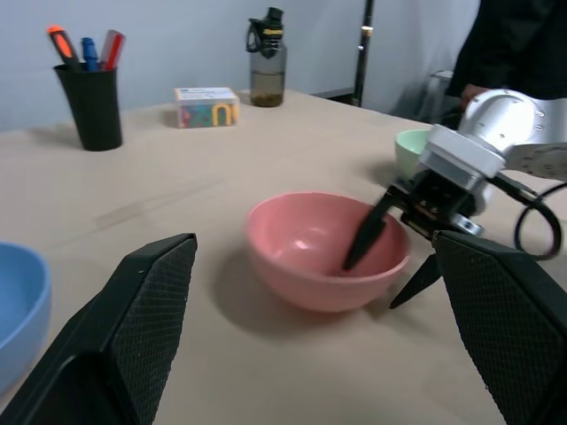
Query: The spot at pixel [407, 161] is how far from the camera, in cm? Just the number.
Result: 45.5
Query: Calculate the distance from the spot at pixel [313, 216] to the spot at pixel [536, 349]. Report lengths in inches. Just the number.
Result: 10.8
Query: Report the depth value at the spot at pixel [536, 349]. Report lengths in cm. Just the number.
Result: 6.3
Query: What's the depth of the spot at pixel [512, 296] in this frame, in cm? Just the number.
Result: 6.8
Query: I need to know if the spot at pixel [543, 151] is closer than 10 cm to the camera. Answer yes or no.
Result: No
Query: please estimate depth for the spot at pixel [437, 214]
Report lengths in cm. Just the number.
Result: 26.0
